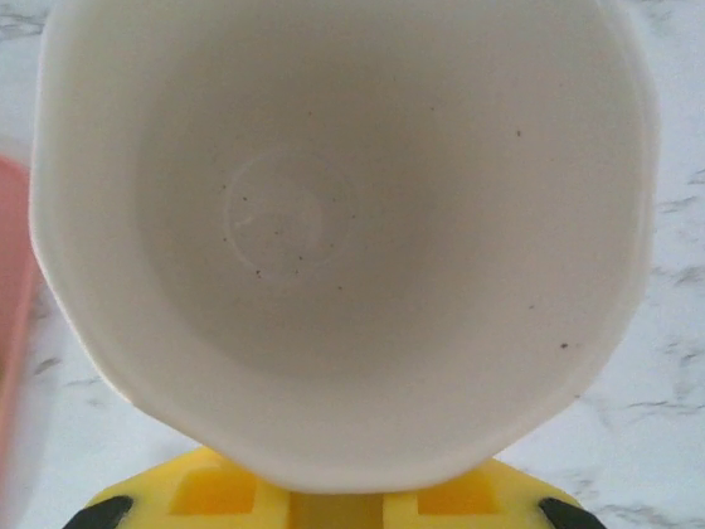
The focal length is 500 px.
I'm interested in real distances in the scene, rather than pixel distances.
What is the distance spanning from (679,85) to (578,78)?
251mm

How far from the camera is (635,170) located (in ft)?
0.235

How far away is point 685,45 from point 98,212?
0.317 metres

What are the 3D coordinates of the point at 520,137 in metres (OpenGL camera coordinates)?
(0.029, 0.022, -0.085)

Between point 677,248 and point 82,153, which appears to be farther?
point 677,248

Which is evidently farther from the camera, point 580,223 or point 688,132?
point 688,132

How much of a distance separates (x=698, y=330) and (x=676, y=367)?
0.022 m

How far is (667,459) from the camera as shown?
0.263 m

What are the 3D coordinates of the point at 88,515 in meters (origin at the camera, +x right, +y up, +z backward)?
(-0.032, -0.030, -0.058)

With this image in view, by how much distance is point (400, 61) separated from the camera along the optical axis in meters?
0.093

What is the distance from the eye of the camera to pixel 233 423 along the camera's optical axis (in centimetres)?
6.3

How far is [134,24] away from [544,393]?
0.075 meters

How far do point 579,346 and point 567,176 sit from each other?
0.090 ft

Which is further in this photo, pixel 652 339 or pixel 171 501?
pixel 652 339

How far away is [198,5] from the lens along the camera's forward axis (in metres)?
0.073

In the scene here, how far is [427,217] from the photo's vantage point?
112mm

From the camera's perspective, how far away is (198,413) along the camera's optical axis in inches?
2.38

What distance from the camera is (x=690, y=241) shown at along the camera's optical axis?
10.51 inches

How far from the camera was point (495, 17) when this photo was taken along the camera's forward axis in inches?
3.03

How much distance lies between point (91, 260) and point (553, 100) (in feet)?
0.236

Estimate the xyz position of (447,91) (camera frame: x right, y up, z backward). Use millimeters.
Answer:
(18, 32, -92)
